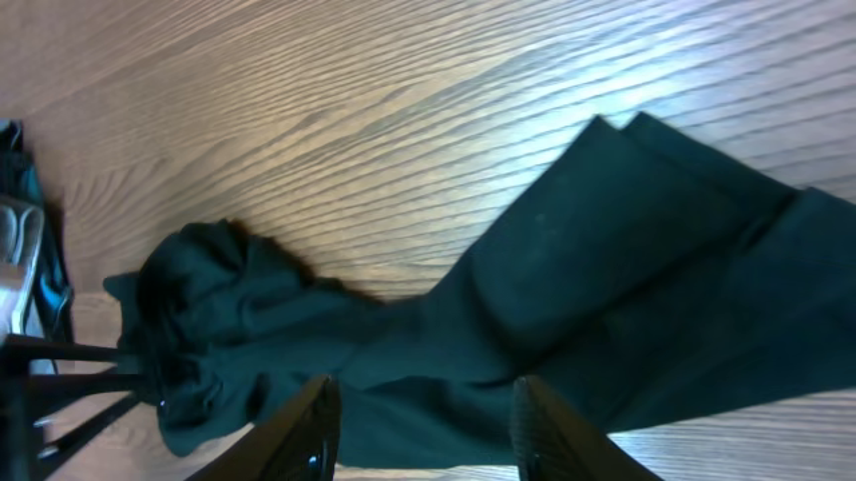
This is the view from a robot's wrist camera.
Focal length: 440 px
(1) How far away from the fingertips is the fabric at [652, 287]?
[A] 30.6 centimeters
[B] 18.7 centimeters
Solution: [B]
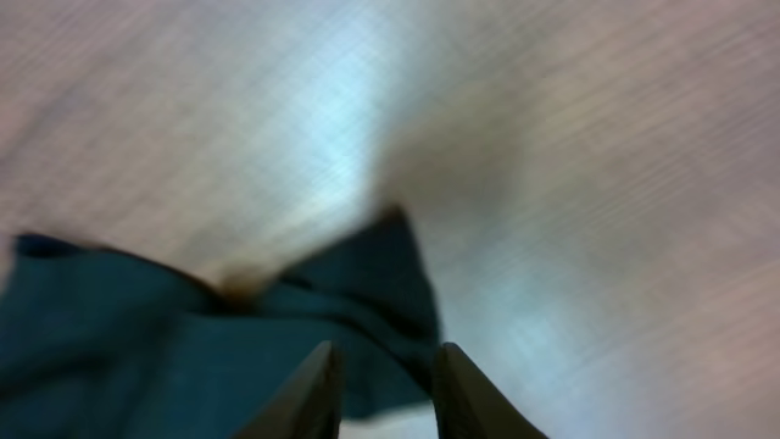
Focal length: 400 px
(2) How far away from the fingertips is the cloth at [134, 360]?
[A] 22.2 centimeters
[B] 34.3 centimeters
Solution: [A]
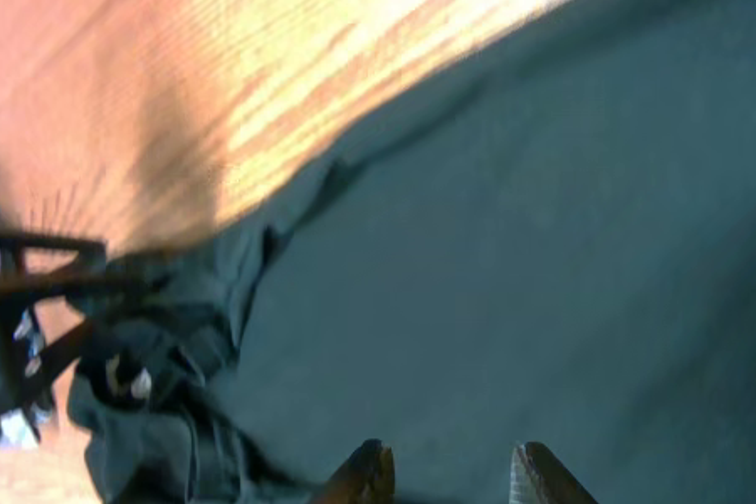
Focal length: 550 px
(3) How far away from the fingertips is the black fabric at [629, 256]?
[A] 6.6 centimeters
[B] 12.5 centimeters
[C] 23.5 centimeters
[D] 44.2 centimeters
Solution: [B]
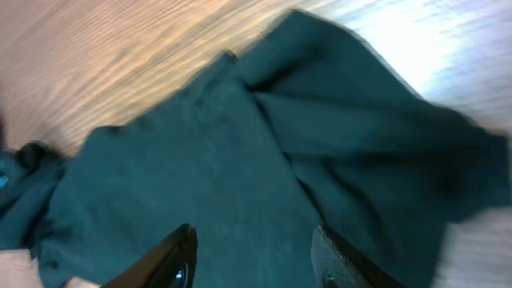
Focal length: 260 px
(4) How far away from the fingertips is the fabric at [294, 144]?
[A] 4.1 centimeters
[B] 8.6 centimeters
[C] 2.0 centimeters
Solution: [B]
